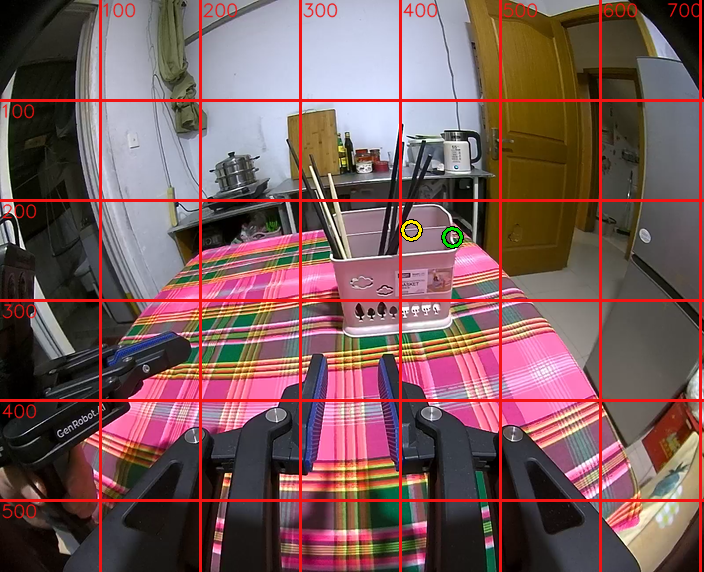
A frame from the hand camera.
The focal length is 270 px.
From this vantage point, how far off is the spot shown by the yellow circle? Maybe 32.7 cm.
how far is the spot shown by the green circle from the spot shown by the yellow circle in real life Just about 5.2 cm.
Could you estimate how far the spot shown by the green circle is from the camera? Somewhere near 31.2 cm.
